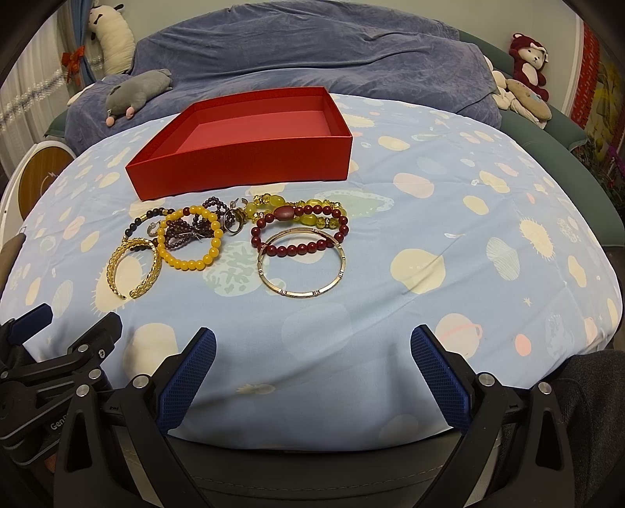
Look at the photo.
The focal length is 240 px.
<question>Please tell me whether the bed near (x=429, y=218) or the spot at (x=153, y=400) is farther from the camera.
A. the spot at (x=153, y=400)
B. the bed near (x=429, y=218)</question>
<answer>B</answer>
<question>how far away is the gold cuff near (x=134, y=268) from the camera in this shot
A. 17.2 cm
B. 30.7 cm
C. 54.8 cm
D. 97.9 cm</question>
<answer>A</answer>
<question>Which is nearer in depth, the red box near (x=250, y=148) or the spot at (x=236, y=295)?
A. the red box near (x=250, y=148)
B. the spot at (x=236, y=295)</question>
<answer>B</answer>
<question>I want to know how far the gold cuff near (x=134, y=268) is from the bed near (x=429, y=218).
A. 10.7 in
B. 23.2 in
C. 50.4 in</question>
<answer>A</answer>
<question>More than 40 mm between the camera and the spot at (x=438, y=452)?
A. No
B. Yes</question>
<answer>B</answer>
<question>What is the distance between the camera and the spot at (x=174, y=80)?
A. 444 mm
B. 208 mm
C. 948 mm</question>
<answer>C</answer>
